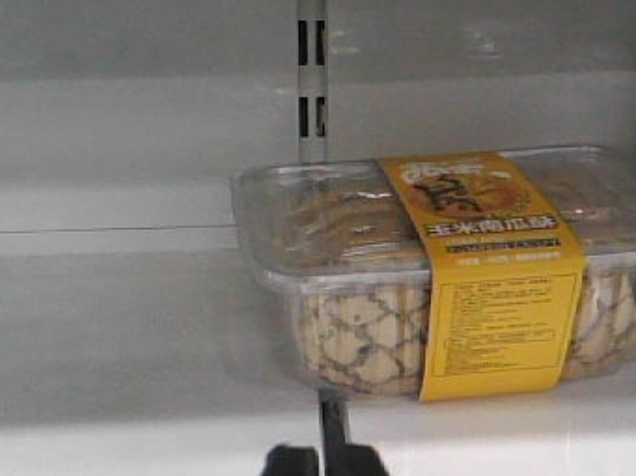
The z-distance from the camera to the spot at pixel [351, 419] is 460mm.
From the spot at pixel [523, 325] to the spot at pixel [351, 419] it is 97mm.
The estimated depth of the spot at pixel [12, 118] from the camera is 612mm.
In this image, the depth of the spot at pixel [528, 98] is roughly 611mm.
